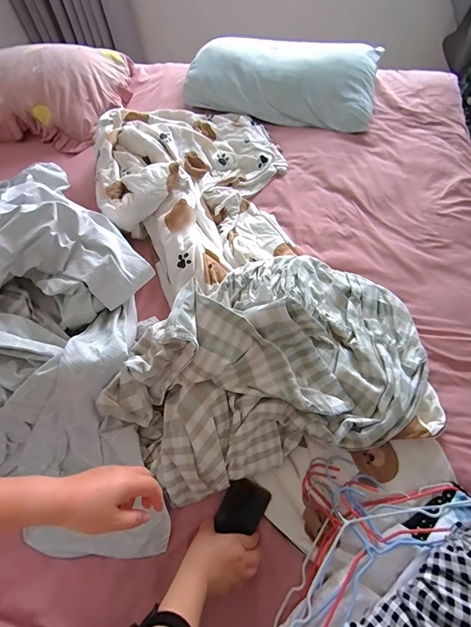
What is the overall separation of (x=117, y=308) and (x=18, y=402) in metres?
0.249

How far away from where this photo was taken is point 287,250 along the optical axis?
86.8 cm

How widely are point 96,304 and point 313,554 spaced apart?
24.52 inches

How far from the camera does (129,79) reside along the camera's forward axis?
121.3 cm

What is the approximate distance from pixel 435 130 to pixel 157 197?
3.081ft

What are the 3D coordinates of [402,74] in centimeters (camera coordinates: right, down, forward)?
(63.1, -90.3, 123.6)

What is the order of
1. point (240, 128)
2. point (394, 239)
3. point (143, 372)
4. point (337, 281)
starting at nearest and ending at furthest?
point (143, 372) < point (337, 281) < point (394, 239) < point (240, 128)

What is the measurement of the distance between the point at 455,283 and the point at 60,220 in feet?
3.066

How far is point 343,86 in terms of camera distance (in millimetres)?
1087

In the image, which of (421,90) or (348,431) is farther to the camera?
(421,90)

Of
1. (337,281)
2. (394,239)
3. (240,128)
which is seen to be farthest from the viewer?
(240,128)

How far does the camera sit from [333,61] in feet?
3.598

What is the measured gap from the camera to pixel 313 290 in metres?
0.735

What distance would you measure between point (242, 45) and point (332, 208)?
0.673 m

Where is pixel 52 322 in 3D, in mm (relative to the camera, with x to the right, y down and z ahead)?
(-400, 19, 716)

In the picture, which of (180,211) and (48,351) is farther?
(180,211)

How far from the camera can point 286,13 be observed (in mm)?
1755

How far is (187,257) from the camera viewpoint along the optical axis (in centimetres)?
78.1

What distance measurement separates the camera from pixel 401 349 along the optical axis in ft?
2.323

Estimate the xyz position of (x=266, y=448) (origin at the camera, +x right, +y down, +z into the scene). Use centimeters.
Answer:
(5.6, 24.5, 59.2)

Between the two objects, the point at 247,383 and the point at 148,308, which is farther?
the point at 148,308

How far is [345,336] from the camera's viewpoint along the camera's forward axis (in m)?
0.697

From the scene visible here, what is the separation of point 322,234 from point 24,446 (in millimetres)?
857
